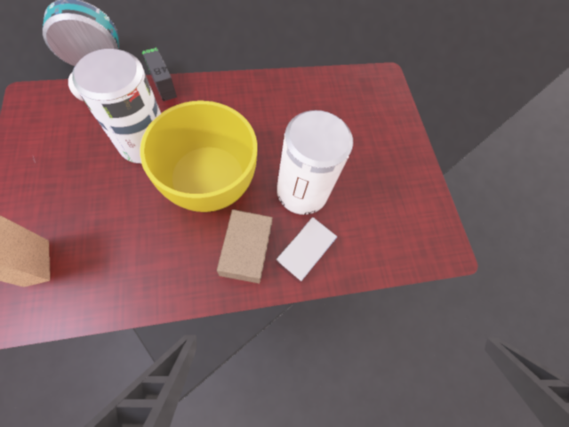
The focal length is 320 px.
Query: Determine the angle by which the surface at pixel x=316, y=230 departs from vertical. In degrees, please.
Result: 90
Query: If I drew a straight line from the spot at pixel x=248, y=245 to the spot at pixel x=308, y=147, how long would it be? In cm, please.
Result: 12.8
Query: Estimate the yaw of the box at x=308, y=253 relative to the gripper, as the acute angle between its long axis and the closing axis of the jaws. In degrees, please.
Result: 51
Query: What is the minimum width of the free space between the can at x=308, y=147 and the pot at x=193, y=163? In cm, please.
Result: 2.8
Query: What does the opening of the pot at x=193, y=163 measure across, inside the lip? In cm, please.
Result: 11.6
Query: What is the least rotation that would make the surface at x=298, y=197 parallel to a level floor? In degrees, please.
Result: 90
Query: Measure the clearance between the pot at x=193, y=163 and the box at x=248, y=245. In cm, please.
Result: 0.8
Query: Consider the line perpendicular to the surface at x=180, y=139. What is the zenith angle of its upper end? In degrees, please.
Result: 73
